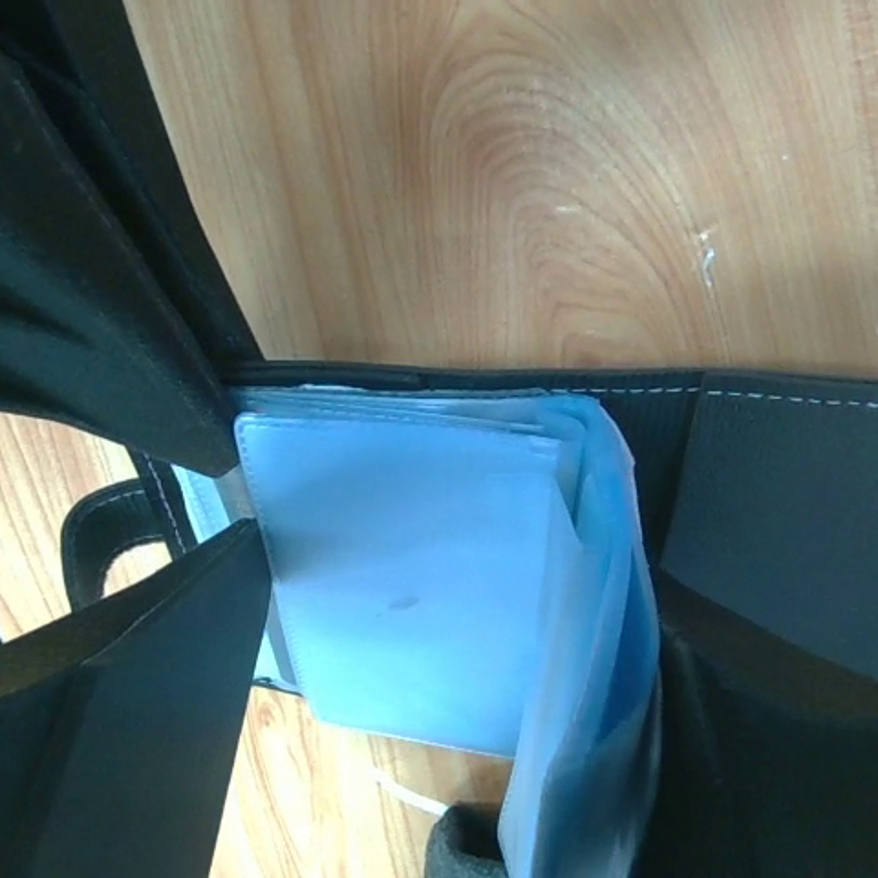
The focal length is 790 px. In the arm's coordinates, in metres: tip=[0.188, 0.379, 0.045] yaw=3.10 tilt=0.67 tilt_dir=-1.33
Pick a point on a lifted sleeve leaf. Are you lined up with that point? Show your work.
Lifted sleeve leaf: at (589, 697)
Spot straight below the gripper: (421, 538)
Gap right in the image: about 0.034 m
Gap up in the image: about 0.001 m
Image right, in the arm's axes = (cos(yaw), sin(yaw)) = (cos(3.10), sin(3.10)) = (-0.999, 0.042)
Image up, in the arm's axes = (-sin(yaw), cos(yaw)) = (-0.042, -0.999)
Move = gap right * image right + gap up * image up = 0.034 * (-0.999, 0.042) + 0.001 * (-0.042, -0.999) = (-0.034, 0.000) m
Goal = tip + move = (0.188, 0.379) + (-0.034, 0.000) = (0.154, 0.379) m
Distance to move = sqrt((-0.034)^2 + 0.000^2) = 0.034 m
Lined up (within 0.02 m)? 0.034 >= 0.02, so no
